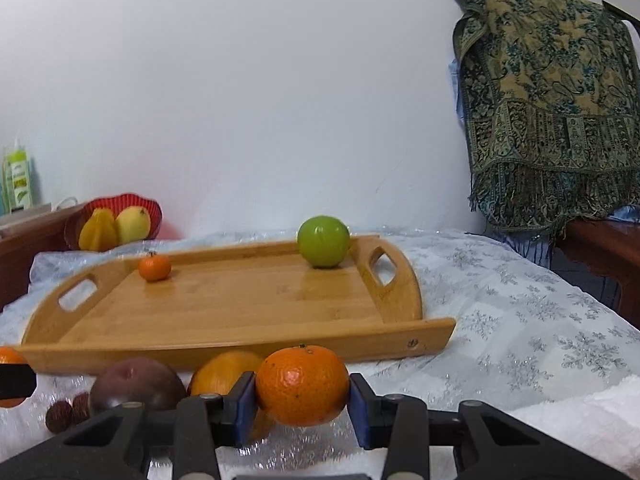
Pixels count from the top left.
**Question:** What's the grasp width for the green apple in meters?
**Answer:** 0.058

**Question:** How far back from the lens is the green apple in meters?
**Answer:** 0.385

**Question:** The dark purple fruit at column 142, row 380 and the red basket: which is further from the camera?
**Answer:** red basket

